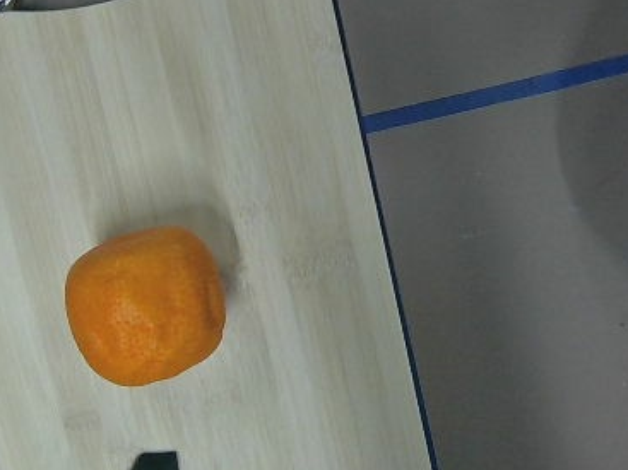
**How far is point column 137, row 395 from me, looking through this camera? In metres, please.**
0.442 m

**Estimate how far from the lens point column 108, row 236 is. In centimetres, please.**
42.7 cm

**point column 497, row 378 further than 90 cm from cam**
no

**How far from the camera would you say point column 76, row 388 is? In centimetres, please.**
44.1 cm

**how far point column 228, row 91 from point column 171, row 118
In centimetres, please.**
3.3 cm

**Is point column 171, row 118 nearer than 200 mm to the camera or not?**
no

